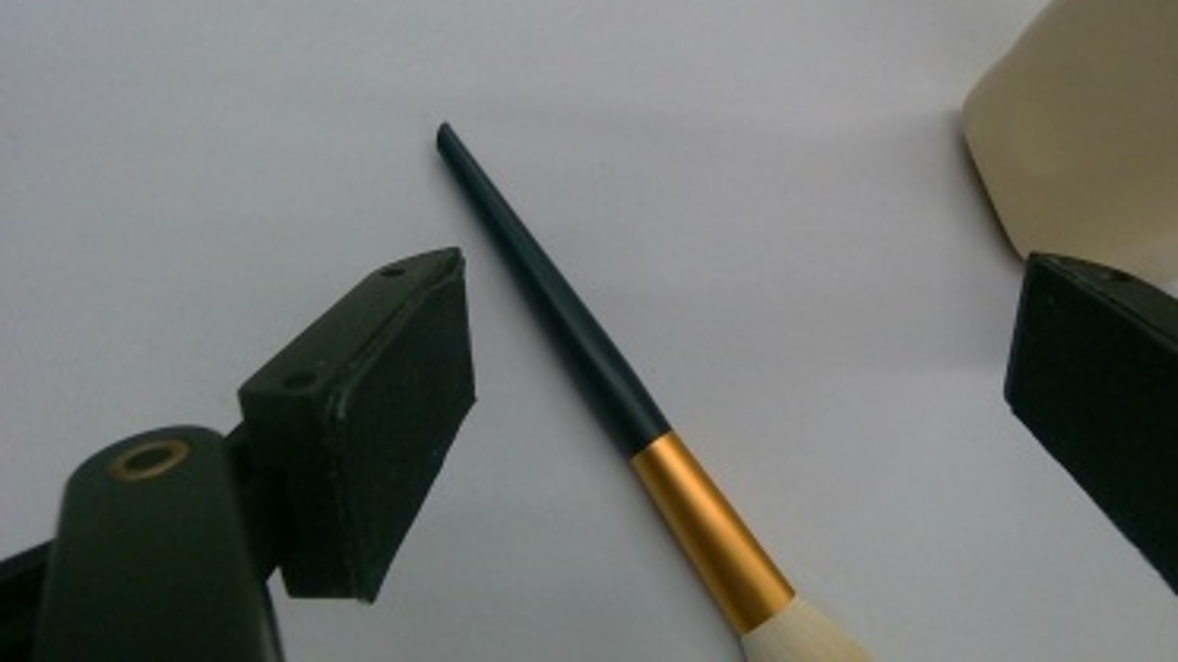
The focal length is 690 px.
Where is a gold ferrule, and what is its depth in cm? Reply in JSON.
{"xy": [742, 578], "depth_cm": 15.3}
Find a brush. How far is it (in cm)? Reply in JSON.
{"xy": [786, 631], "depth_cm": 14.8}
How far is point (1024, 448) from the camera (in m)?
0.203
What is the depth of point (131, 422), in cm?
14.5
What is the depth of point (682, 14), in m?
0.250
